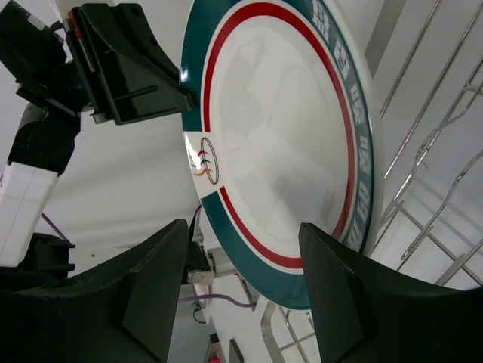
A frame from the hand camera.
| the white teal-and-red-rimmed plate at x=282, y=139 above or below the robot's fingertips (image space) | Above |
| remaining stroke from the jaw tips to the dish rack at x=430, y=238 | 5 centimetres |
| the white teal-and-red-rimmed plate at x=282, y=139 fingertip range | 6 centimetres |
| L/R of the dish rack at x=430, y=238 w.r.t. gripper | Right |
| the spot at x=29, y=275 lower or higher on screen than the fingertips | Lower |
